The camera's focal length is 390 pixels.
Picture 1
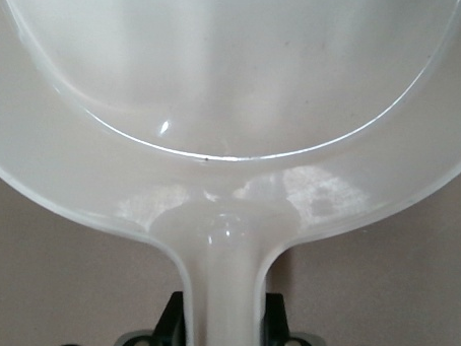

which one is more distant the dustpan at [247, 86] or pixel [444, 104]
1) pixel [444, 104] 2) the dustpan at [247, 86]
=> 2
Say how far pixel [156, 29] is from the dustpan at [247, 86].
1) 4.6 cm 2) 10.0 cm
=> 1
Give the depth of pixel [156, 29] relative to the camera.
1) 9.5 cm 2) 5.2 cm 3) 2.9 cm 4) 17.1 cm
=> 4
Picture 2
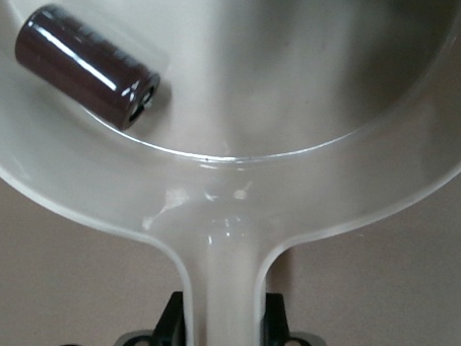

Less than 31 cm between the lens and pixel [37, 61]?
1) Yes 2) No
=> 1
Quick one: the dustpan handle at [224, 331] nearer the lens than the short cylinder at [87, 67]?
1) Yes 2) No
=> 1
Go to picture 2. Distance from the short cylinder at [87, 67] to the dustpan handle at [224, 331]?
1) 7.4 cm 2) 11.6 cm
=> 2
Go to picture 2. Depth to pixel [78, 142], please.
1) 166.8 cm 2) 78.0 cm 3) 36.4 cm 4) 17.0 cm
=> 4
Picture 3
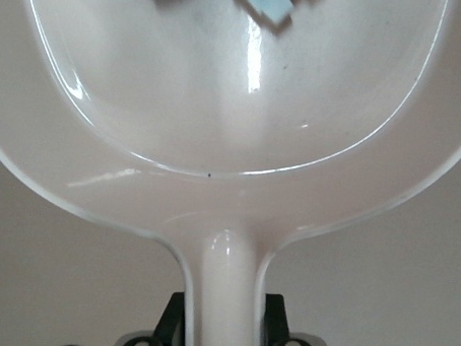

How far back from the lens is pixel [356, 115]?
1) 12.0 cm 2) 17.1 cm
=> 2
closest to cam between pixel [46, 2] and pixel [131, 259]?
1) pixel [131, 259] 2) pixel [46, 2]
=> 2
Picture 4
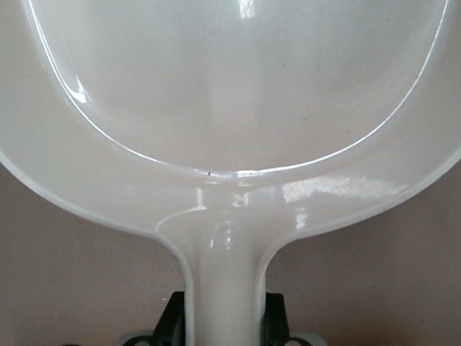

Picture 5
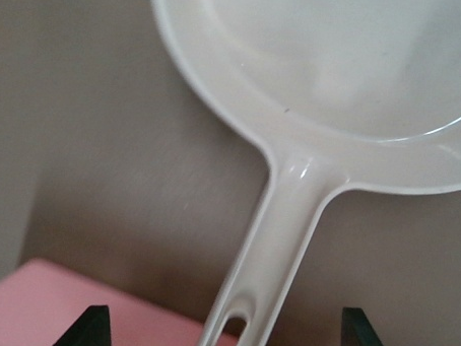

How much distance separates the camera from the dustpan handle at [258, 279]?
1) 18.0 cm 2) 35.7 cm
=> 1
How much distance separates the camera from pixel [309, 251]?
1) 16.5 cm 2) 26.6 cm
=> 2
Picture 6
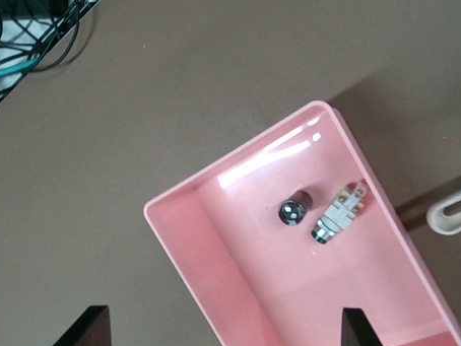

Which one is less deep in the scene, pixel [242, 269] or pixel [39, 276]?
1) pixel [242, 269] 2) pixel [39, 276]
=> 1
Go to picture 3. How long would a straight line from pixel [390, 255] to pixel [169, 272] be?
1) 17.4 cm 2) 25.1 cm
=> 2
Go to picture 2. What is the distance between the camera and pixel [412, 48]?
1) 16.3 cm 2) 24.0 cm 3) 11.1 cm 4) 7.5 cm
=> 1
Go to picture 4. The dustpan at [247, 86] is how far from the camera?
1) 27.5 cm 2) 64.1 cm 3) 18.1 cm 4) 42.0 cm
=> 3
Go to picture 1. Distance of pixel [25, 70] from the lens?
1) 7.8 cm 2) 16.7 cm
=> 2
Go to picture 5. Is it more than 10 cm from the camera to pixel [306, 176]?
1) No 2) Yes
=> 2
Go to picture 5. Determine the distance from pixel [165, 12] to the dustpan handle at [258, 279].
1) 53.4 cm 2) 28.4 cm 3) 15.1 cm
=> 3
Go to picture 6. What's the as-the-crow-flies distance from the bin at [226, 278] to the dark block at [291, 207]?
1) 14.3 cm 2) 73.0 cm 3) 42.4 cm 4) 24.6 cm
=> 1
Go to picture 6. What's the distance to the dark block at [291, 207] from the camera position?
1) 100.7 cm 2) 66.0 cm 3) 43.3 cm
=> 3
